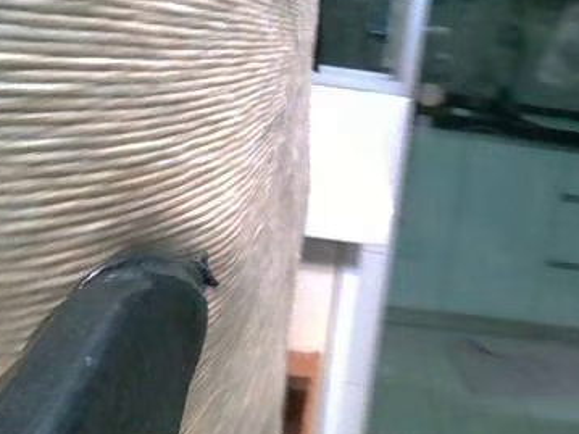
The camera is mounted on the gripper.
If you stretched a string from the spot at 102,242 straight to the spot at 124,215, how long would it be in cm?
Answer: 0.5 cm
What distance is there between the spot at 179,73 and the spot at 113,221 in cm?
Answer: 2.4 cm
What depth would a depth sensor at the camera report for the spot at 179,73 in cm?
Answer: 10.0 cm
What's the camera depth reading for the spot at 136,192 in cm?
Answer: 9.9 cm
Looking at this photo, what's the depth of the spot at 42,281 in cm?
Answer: 9.0 cm
